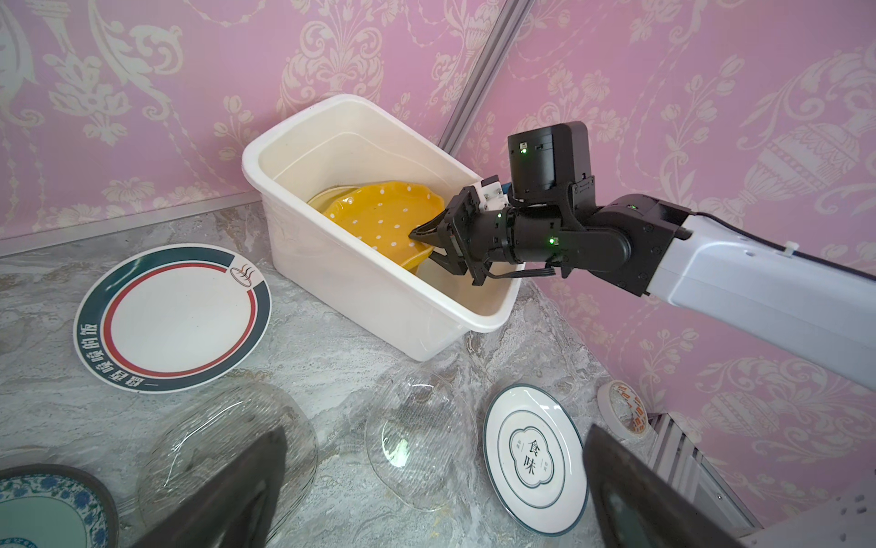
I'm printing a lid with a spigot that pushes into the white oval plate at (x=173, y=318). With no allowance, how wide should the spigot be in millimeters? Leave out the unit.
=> 164
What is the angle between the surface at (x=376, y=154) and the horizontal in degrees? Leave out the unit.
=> 88
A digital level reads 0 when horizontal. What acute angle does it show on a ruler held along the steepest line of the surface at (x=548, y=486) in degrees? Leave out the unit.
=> 2
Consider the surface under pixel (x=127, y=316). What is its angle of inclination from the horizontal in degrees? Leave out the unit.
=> 12
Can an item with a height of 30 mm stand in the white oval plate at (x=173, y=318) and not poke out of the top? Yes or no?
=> no
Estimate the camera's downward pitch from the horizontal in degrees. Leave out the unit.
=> 48
